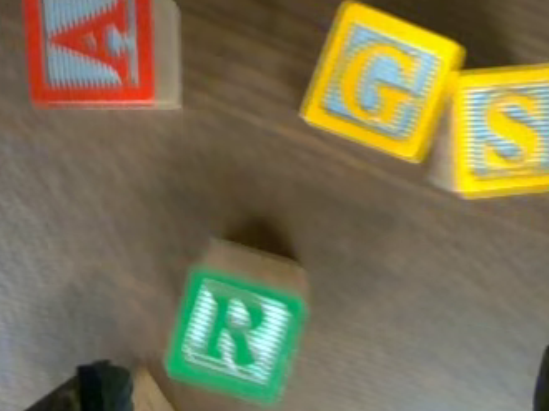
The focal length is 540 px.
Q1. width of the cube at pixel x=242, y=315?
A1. 3.1 cm or so.

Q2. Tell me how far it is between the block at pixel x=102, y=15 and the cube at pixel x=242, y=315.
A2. It comes to 8.1 cm.

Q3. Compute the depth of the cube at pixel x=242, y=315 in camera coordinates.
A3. I'd say 13.8 cm.

